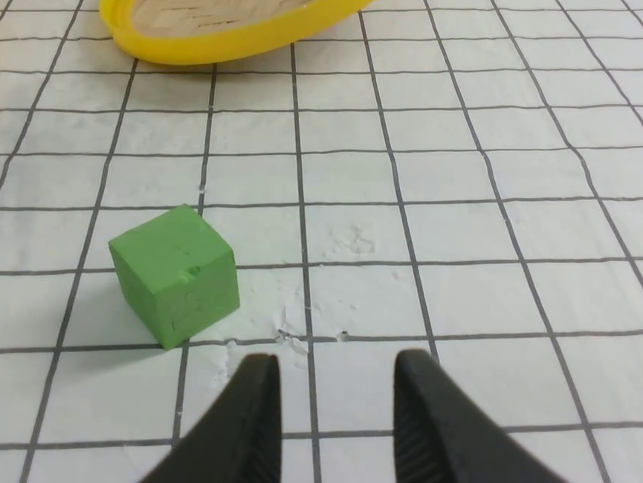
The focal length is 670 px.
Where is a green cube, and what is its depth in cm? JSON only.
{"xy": [176, 274], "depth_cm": 24.2}
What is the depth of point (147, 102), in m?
0.38
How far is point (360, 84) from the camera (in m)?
0.40
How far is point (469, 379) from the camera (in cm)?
25.2
